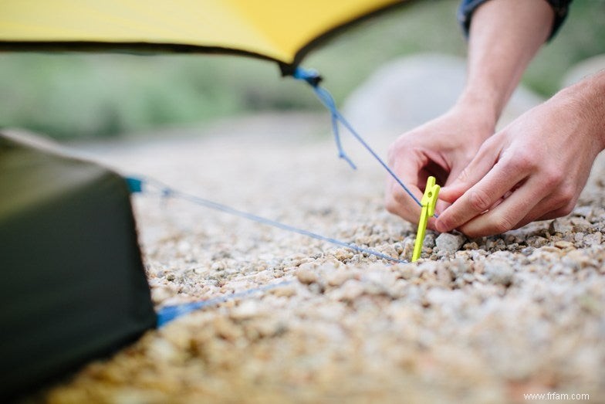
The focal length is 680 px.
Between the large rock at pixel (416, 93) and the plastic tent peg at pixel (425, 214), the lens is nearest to the plastic tent peg.
